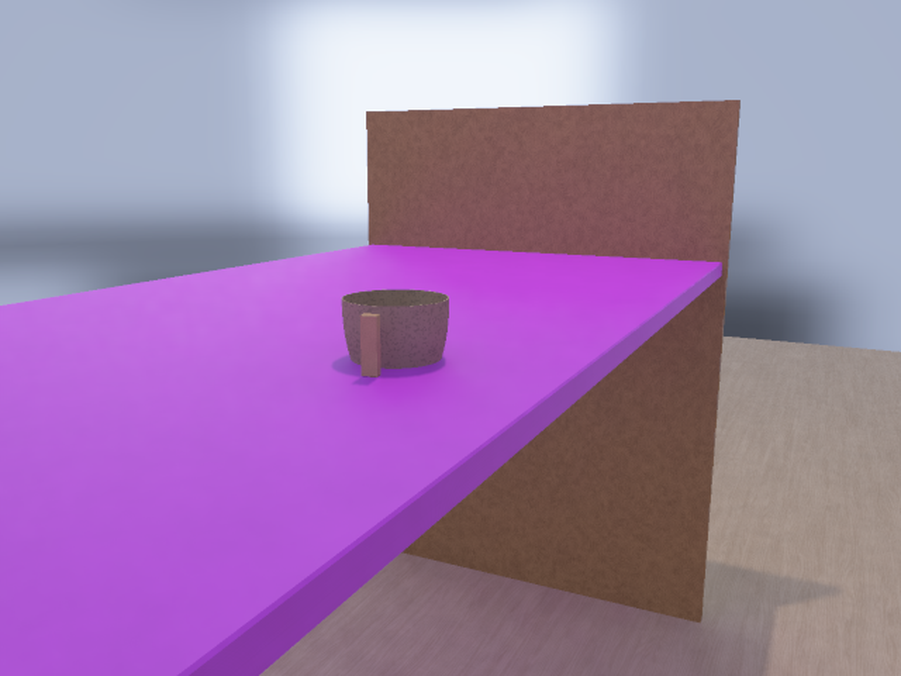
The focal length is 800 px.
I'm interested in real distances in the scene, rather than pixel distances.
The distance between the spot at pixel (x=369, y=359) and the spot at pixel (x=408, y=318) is 57 mm.
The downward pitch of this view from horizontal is 12 degrees.
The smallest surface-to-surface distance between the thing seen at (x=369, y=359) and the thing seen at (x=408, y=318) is 18 mm.
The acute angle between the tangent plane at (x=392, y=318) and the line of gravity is 2 degrees.
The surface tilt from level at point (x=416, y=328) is 86 degrees.
